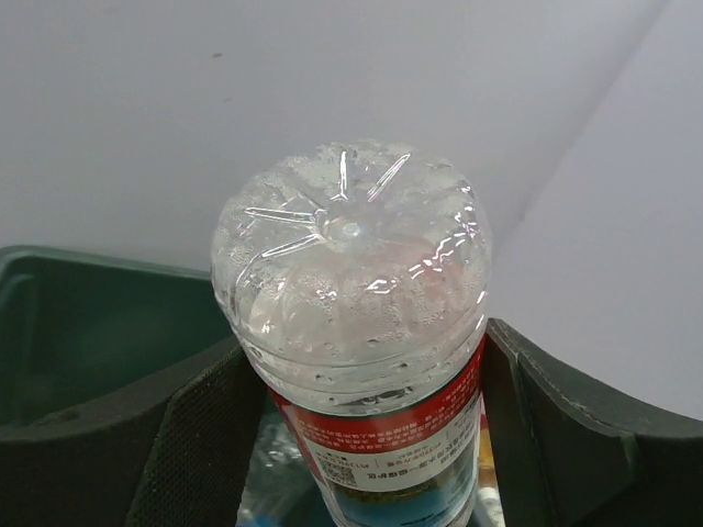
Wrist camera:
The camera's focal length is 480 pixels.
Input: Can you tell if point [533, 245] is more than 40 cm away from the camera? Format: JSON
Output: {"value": true}
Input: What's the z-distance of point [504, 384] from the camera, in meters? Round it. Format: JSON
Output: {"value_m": 0.11}
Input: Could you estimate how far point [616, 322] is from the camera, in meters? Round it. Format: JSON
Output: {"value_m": 0.72}
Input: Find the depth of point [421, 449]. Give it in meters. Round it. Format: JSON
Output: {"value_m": 0.12}
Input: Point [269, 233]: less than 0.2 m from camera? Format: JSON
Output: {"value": true}
